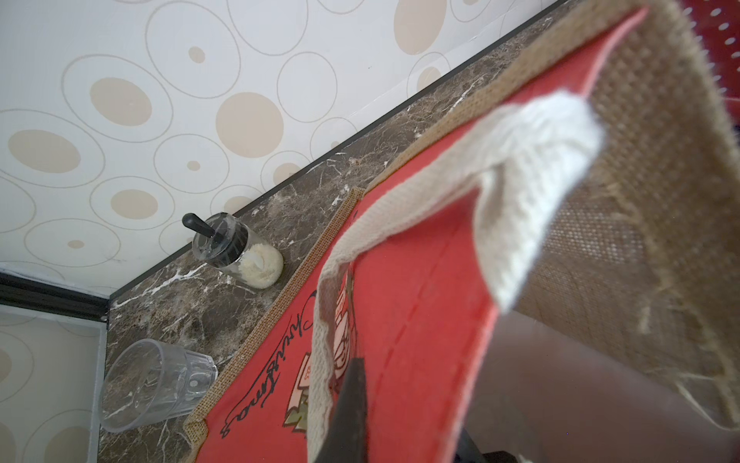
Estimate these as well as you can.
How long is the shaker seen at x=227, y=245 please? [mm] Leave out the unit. 146
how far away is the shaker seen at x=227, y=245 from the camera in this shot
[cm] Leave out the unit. 31
